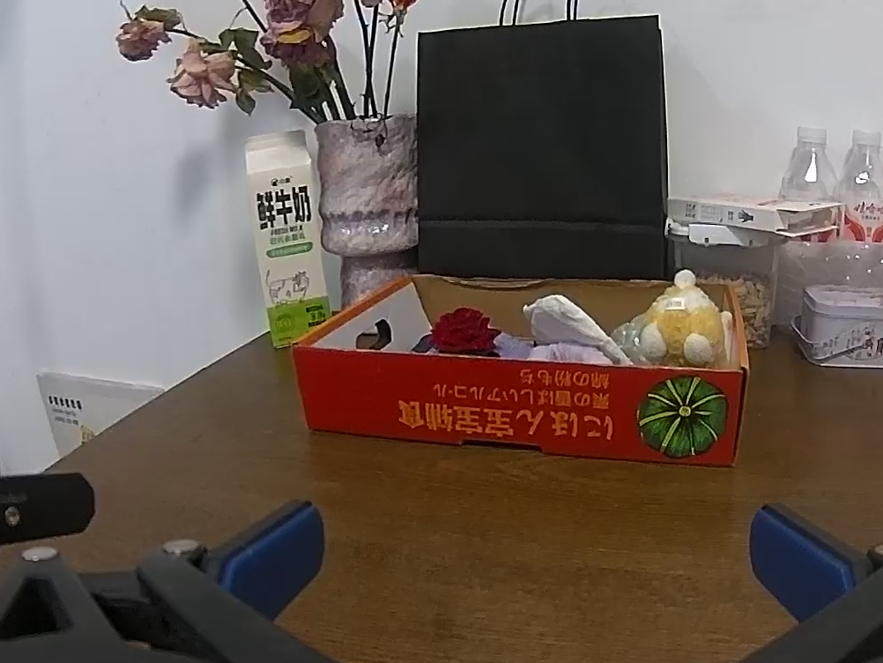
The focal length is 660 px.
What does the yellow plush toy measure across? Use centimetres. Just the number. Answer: 5.8
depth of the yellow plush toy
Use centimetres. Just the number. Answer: 41.0
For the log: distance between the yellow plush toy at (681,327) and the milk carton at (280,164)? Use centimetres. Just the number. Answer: 47.1
